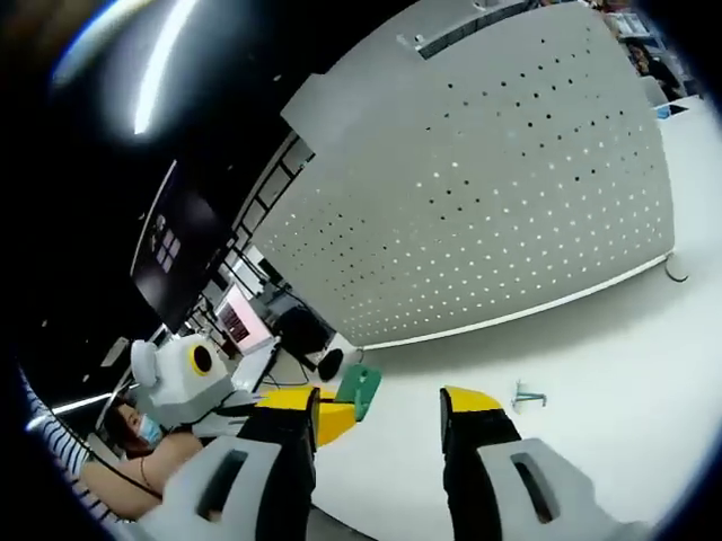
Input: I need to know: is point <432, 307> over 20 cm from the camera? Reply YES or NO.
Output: YES
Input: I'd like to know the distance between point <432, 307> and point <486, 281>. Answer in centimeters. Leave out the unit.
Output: 10.9
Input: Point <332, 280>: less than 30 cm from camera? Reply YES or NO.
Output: NO
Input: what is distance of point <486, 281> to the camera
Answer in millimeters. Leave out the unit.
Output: 321
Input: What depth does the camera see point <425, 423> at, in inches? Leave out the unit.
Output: 11.8
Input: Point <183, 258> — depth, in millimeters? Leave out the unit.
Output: 581
